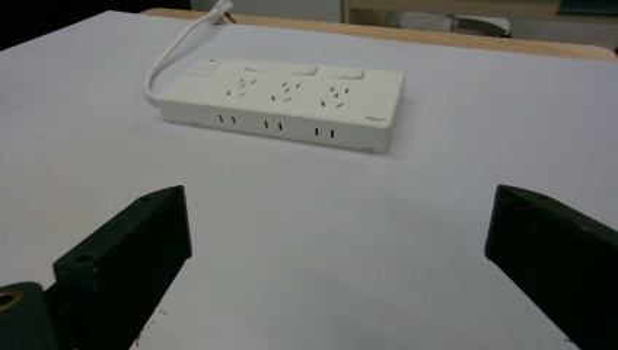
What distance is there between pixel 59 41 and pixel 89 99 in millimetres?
269

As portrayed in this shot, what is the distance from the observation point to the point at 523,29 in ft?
5.805

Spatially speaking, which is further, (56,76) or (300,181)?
(56,76)

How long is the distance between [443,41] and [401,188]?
30.9 cm

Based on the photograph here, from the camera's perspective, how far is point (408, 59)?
1.154 feet

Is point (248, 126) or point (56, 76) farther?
point (56, 76)

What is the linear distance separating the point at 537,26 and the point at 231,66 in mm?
2046

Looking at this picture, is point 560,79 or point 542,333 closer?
point 542,333

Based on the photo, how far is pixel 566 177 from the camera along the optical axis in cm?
20.6

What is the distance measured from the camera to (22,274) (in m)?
0.188

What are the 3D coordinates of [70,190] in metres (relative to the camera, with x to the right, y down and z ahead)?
(-0.181, 0.012, 0.240)

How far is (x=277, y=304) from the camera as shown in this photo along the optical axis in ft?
0.531

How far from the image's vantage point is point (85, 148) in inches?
11.04

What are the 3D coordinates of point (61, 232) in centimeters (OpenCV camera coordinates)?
(-16.4, 3.9, 21.0)

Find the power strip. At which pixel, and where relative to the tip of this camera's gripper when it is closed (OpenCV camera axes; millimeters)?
[287,102], offset (-26, -65, 146)

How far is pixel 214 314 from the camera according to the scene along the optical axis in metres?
0.160

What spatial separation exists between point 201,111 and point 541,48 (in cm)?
41.0

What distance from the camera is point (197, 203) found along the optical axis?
219 mm
